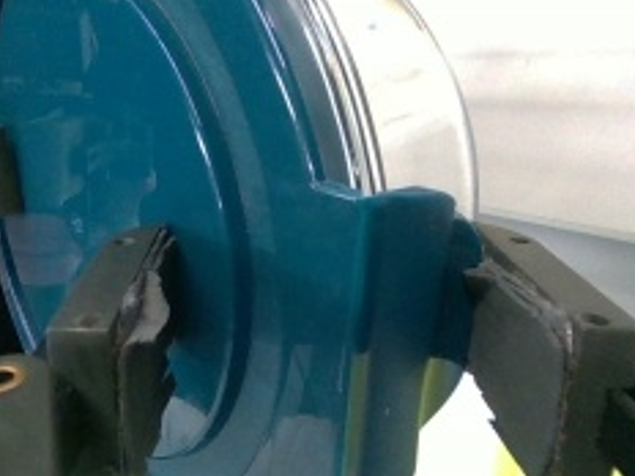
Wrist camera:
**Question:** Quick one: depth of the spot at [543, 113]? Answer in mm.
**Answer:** 336

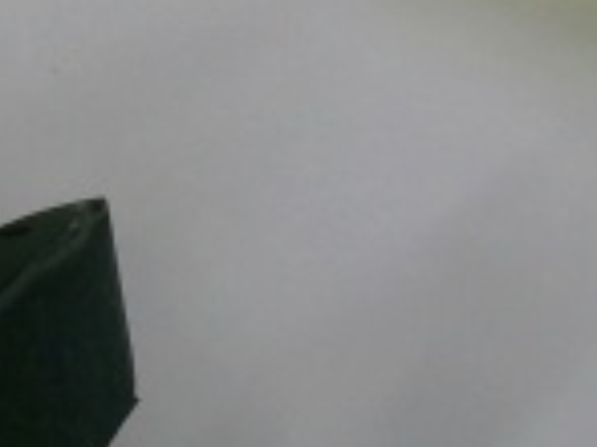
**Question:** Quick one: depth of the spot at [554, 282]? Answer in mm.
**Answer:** 182

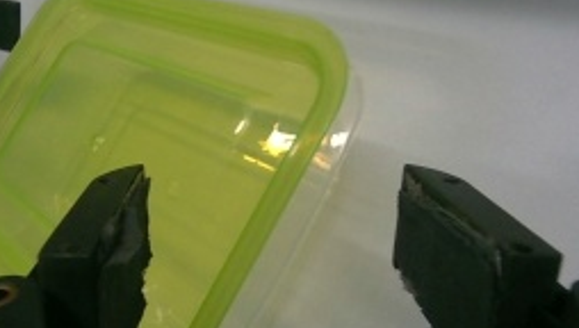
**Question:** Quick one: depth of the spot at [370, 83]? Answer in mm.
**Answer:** 179

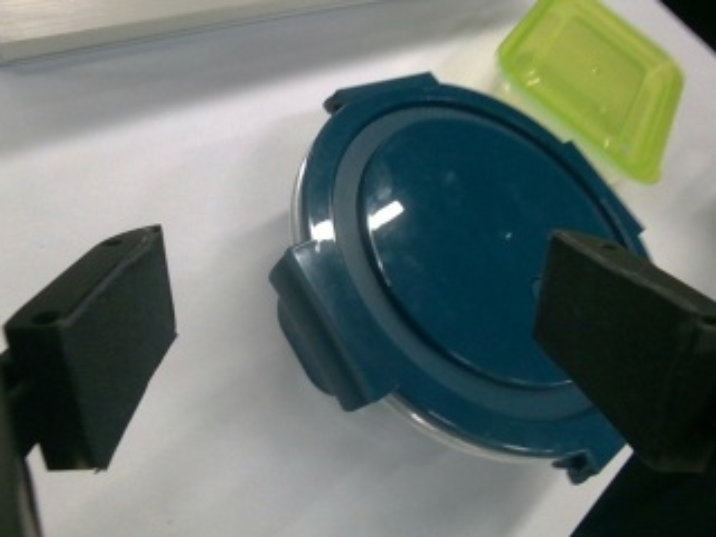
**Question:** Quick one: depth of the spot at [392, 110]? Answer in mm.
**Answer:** 185

